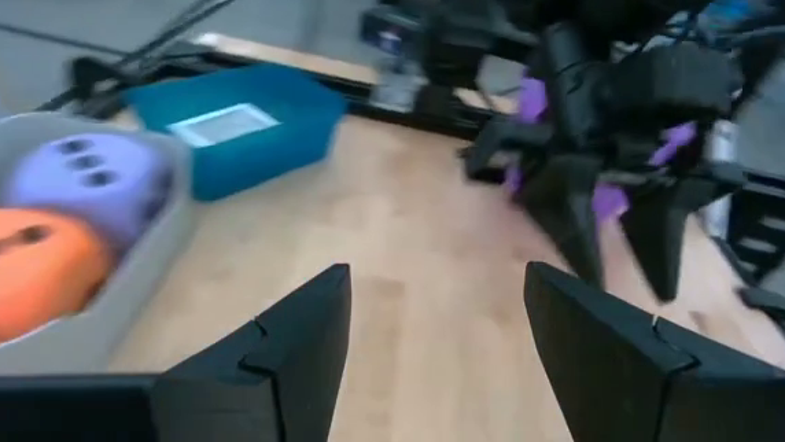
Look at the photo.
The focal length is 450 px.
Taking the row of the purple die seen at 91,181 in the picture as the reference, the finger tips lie below it.
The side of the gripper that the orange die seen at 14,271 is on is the left.
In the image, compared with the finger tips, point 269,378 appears lower.
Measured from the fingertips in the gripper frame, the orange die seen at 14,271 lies 20.8 cm to the left, 5.8 cm down and 10.5 cm forward.
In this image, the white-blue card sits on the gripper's left.
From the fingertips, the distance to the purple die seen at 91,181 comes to 28.1 cm.
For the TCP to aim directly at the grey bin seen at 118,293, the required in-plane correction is 18.1 cm to the left and 9.2 cm down.
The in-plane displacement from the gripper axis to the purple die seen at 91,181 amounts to 21.2 cm to the left and 3.4 cm down.
